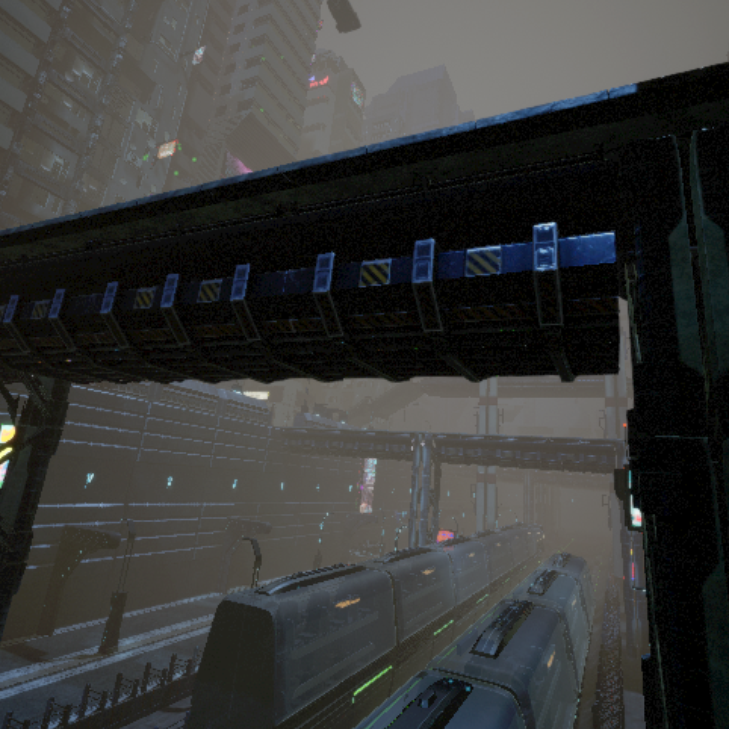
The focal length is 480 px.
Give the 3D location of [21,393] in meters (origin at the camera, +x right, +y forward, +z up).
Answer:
(-16.57, 24.44, -1.32)

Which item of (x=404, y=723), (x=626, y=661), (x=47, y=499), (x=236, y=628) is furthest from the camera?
(x=626, y=661)

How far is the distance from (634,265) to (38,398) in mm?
12873

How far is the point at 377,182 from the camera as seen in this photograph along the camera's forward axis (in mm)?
6026

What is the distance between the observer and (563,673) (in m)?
16.4

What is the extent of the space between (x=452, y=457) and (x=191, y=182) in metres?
40.5

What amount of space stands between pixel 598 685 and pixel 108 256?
23.9m

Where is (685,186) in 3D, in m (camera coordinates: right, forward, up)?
(3.82, 5.45, 2.12)

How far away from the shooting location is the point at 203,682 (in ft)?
47.0

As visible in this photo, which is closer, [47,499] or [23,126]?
[47,499]

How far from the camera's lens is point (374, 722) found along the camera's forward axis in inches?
809

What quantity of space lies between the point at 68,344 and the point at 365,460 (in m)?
49.1

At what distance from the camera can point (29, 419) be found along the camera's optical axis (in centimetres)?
1249

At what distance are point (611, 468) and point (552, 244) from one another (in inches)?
1193

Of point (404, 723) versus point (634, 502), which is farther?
point (404, 723)

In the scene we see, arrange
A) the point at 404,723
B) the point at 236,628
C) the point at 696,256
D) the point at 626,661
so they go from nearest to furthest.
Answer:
the point at 696,256 → the point at 404,723 → the point at 236,628 → the point at 626,661

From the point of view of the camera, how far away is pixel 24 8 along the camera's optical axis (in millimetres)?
32900

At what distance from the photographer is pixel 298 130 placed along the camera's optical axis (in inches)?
2347

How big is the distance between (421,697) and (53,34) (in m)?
47.0

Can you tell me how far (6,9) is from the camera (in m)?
31.9

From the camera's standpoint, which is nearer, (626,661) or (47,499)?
(47,499)

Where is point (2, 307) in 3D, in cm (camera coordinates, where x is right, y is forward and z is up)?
(-688, 950, 112)

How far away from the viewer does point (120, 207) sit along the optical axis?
722cm
